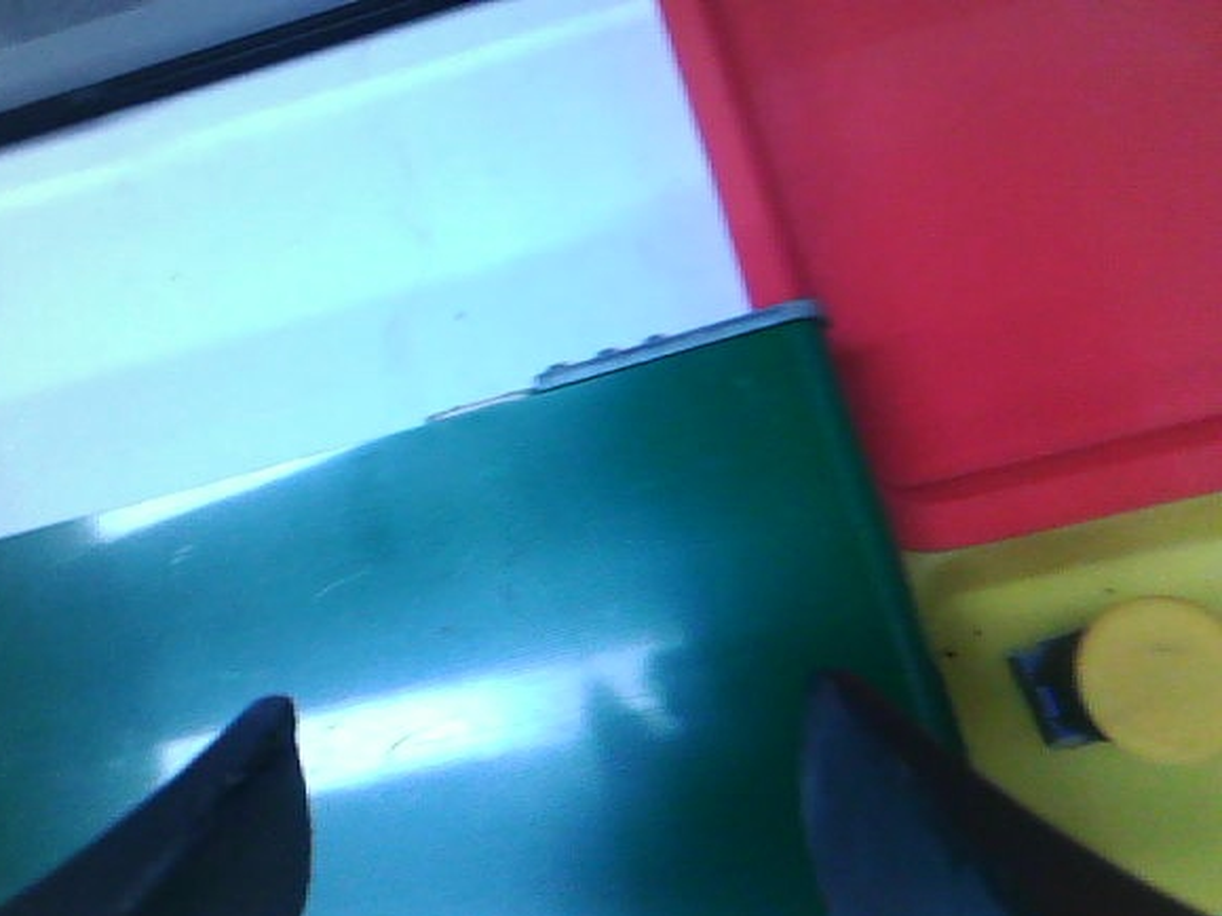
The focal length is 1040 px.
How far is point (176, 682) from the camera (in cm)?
28.4
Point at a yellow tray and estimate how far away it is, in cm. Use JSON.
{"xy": [995, 600], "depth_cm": 31.4}
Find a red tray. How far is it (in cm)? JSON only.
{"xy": [984, 178], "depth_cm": 33.8}
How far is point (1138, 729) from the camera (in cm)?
23.7
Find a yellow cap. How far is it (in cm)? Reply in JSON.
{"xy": [1149, 659], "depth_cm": 23.8}
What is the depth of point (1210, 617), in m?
0.238
